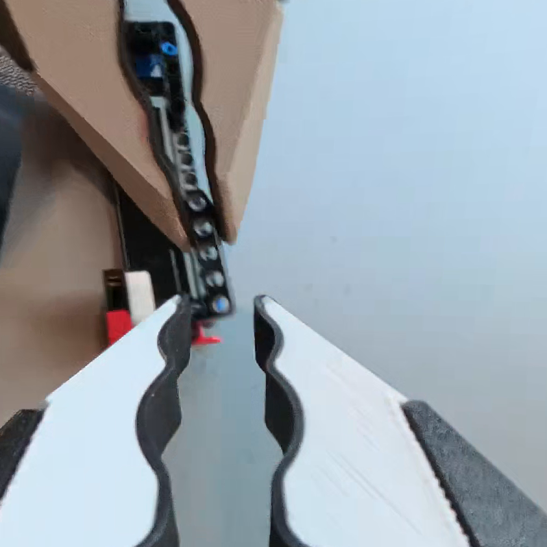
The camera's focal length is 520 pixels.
Find the depth of point column 425, row 519.
a. 7.2 centimetres
b. 5.0 centimetres
c. 10.2 centimetres
Answer: a.
Distance, point column 104, row 15 to point column 1, row 156?
a. 50.7 centimetres
b. 25.7 centimetres
c. 13.0 centimetres
d. 100.2 centimetres
Answer: b.
Point column 304, row 401 — depth?
a. 4.8 centimetres
b. 9.5 centimetres
Answer: b.
